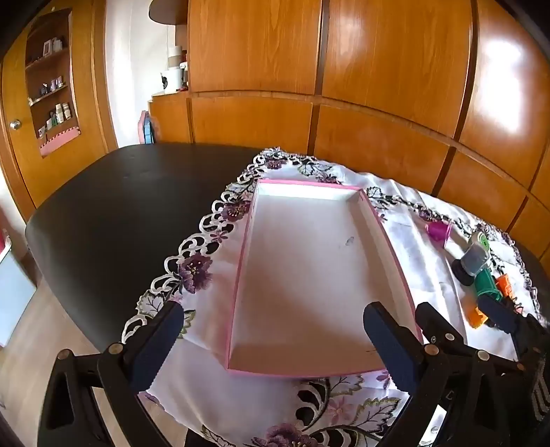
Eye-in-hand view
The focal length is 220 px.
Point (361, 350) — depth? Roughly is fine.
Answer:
180 millimeters.
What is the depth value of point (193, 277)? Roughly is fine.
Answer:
247 millimeters.
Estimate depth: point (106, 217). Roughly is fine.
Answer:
337 millimeters.
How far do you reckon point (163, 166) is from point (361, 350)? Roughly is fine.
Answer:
576 millimeters.
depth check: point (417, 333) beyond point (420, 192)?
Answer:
Nope.
